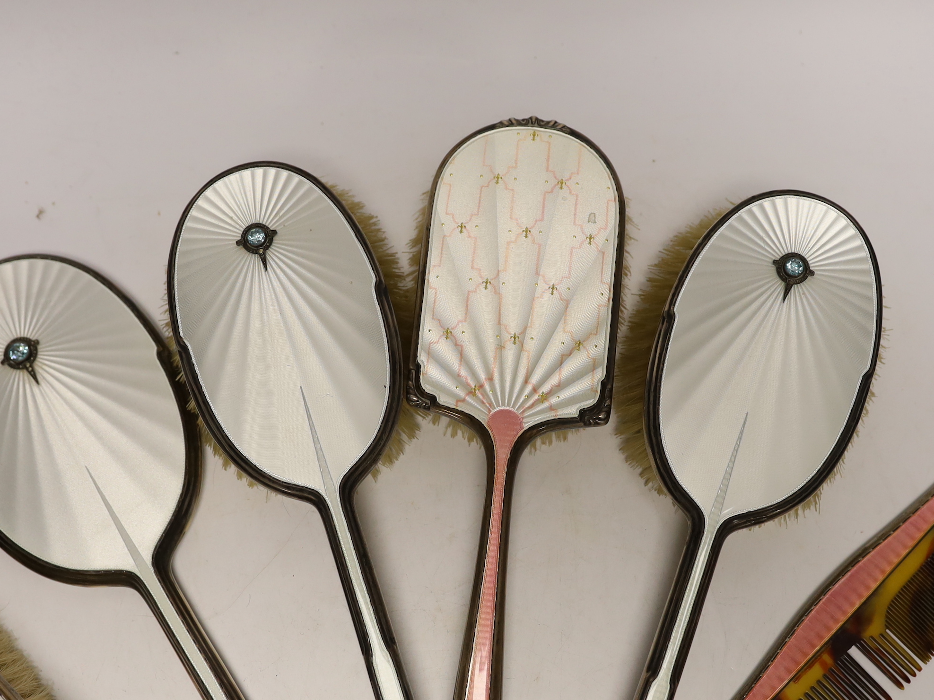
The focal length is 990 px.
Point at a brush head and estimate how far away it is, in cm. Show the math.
Position in the image: (764, 360)
Endpoints: (711, 531), (812, 194)
Size in the image = sqrt((812 - 711)**2 + (531 - 194)**2) = 352 px
Physical size ~ 12.8 cm
Depth = focal length * physical size / size in the image = 990 * 12.8 / 352 = 36.0 cm
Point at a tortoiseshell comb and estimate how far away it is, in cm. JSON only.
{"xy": [869, 638], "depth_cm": 36.2}
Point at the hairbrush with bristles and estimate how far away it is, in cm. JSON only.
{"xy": [303, 386], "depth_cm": 35.9}
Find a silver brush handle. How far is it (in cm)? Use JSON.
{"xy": [389, 680], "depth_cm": 34.4}
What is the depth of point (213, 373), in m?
0.361
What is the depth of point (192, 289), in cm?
36.5
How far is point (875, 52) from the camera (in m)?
0.417
